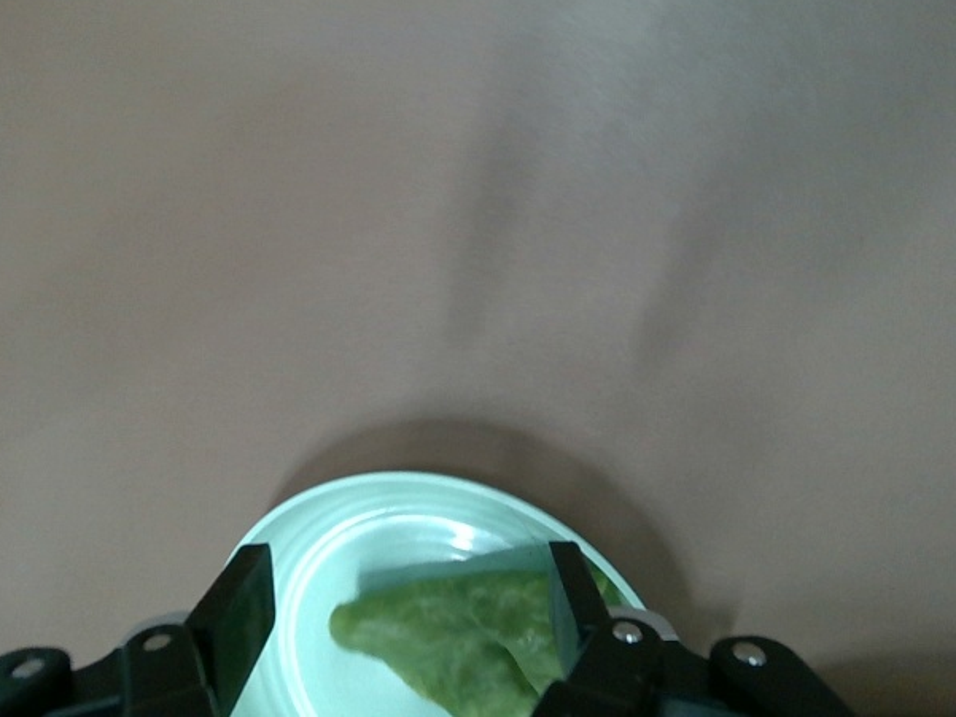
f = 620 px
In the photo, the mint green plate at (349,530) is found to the left of the gripper.
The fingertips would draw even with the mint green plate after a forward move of 7 centimeters.
